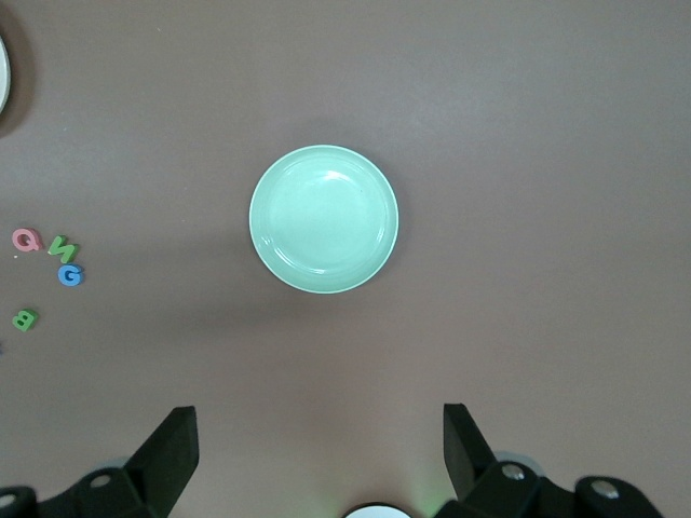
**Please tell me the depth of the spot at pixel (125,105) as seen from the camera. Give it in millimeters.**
547

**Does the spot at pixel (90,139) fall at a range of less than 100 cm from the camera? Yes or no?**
Yes

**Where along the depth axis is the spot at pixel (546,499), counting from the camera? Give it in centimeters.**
9.9

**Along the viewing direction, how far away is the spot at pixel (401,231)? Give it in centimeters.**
58.1

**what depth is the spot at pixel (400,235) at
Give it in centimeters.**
58.3

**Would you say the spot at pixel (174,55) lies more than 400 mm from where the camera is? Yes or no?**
Yes

